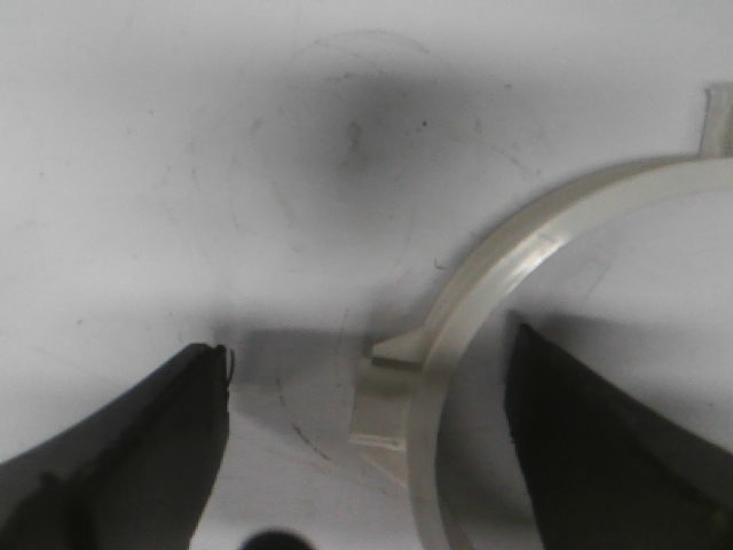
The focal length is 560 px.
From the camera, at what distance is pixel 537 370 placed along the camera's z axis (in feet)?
0.356

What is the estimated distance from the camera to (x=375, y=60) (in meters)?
0.121

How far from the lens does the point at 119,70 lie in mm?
122

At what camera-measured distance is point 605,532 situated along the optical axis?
83mm

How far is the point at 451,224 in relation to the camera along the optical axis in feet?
0.410

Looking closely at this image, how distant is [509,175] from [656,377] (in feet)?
0.187

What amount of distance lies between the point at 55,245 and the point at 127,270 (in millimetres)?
17

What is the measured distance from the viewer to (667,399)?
0.129 meters

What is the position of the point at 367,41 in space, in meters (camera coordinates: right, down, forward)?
(0.000, -0.044, 0.120)

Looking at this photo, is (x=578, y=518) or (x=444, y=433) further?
(x=444, y=433)

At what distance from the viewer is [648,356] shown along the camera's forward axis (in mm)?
128

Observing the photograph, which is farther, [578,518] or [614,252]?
[614,252]

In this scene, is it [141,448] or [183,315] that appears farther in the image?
[183,315]

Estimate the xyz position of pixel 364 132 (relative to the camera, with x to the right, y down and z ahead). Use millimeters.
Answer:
(-1, -26, 123)

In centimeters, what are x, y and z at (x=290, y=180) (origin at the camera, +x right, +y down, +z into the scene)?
(-1.7, -1.5, 12.4)

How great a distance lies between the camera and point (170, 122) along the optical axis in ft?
0.405

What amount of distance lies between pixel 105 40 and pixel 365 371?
9.2cm

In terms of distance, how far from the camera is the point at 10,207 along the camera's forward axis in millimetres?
127

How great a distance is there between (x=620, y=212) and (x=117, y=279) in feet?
0.366

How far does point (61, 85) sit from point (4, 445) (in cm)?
8.5
